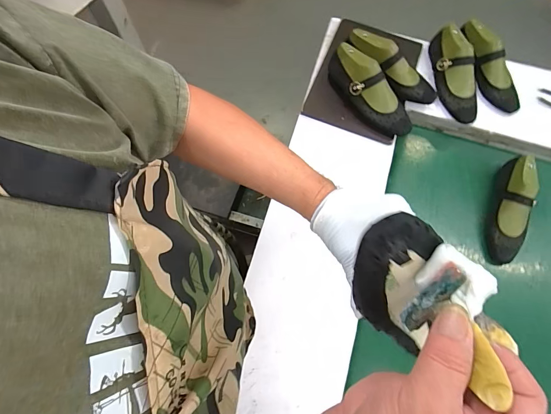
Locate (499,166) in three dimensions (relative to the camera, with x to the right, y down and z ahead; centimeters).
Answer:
(57.2, -10.3, 82.0)

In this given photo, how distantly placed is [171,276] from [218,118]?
20.4 centimetres

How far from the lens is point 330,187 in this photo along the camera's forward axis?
36.7cm

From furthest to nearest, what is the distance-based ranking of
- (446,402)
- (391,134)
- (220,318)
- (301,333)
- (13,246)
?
(391,134)
(301,333)
(220,318)
(446,402)
(13,246)

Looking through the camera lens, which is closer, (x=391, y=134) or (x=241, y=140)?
(x=241, y=140)

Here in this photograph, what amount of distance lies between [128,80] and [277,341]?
1.730ft

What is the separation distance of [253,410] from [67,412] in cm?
50.0

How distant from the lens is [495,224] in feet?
2.501

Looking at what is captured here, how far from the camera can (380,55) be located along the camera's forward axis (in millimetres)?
773

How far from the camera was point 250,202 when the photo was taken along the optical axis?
1.319m

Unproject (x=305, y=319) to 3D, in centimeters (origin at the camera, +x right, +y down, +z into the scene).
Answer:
(6.0, 22.5, 64.5)

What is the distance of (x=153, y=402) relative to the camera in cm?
21.7

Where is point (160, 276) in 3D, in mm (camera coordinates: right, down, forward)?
(-85, 51, 236)

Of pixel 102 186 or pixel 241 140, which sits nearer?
pixel 102 186

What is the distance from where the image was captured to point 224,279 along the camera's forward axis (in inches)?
13.35

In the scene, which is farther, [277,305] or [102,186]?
[277,305]

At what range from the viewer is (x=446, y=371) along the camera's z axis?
0.593ft

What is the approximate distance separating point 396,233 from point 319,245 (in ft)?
1.616

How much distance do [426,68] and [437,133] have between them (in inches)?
7.31

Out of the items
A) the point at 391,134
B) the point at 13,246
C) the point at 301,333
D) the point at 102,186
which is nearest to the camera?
the point at 13,246

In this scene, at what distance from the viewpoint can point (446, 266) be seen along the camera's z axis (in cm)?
21.1

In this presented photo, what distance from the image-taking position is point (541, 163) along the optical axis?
32.77 inches

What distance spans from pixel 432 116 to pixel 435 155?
10.0 cm
